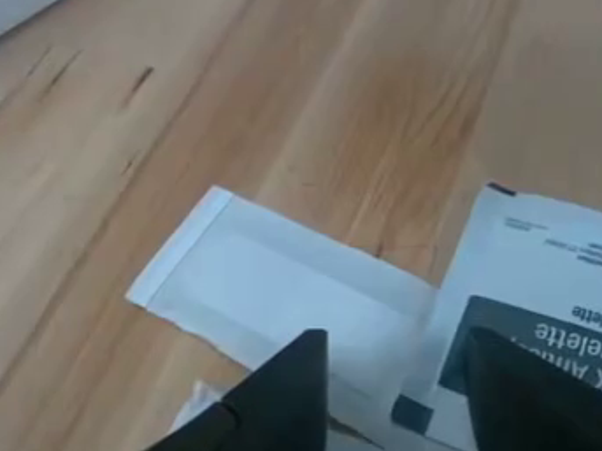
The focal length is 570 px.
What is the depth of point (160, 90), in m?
0.160
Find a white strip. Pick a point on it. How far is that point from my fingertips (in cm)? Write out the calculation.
Where the fingertips would meet: pixel (400, 359), depth ~ 11.0 cm
White strip: pixel (190, 230), depth ~ 13.6 cm
Ahead = object depth - fingertip depth = 13.6 - 11.0 = 2.6 cm
Right of the fingertips ~ -4.8 cm
Down from the fingertips ~ -2.6 cm
Straight-line distance = sqrt(ahead**2 + right**2 + down**2) = sqrt(2.6**2 + (-4.8)**2 + (-2.6)**2) = 6.0 cm
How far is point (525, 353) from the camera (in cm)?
9.3
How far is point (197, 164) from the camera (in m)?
0.146
